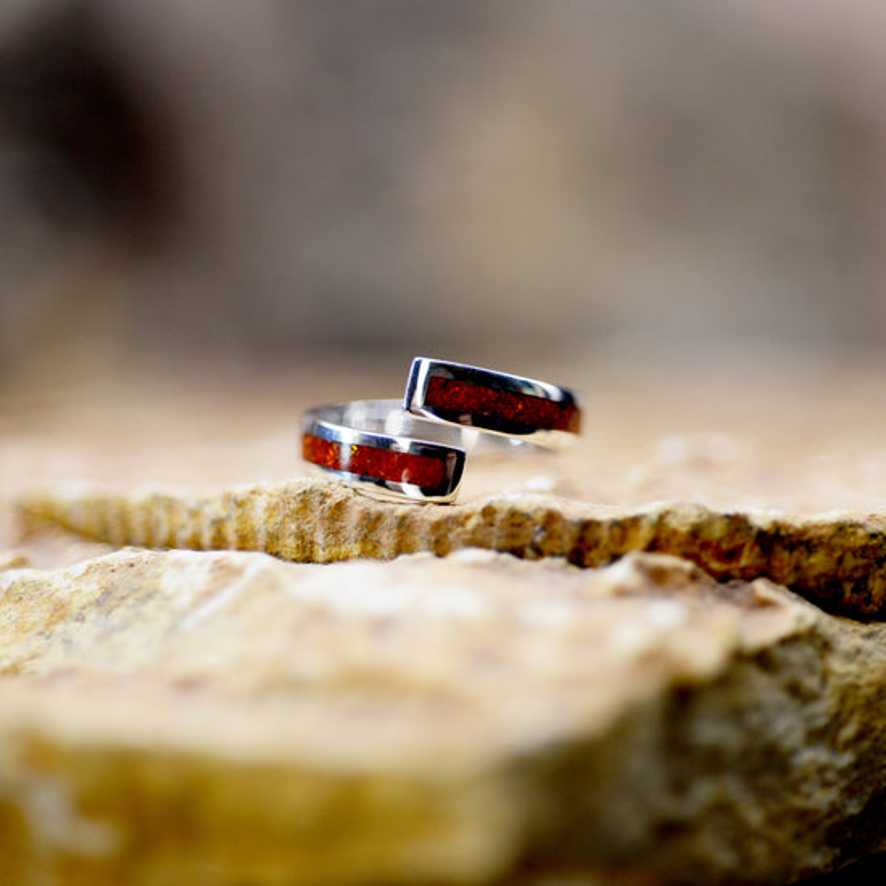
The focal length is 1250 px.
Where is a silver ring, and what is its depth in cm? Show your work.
Position in the image: (387, 450)
Opposite edges: (302, 429), (463, 469)
Size in pixels = √((463 - 302)² + (469 - 429)²) = 166 px
Physical size ≈ 1.2 cm
Distance = focal length · physical size / size in pixels = 1250 · 1.2 / 166 = 9.0 cm
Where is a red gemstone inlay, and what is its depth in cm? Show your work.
Position in the image: (501, 405)
Opposite edges: (427, 390), (580, 421)
Size in pixels = √((580 - 427)² + (421 - 390)²) = 156 px
Physical size ≈ 1.2 cm
Distance = focal length · physical size / size in pixels = 1250 · 1.2 / 156 = 9.6 cm
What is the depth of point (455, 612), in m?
0.068
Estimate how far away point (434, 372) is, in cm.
9.4
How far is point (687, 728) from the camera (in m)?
0.065
